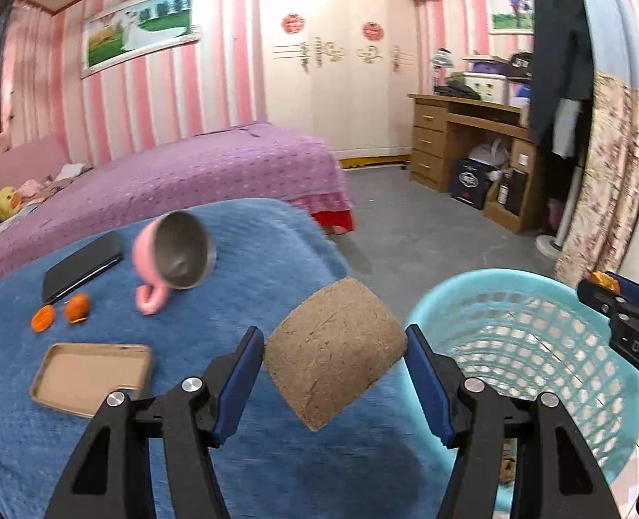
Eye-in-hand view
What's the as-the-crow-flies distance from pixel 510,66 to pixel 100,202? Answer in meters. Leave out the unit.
2.404
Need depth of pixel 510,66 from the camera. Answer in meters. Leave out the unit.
1.194
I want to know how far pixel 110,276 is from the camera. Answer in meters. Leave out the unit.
0.287
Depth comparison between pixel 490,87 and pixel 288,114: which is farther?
pixel 288,114
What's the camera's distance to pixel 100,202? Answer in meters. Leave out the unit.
0.769
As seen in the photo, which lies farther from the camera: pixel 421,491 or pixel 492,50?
pixel 492,50
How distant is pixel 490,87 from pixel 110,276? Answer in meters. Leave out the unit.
2.219
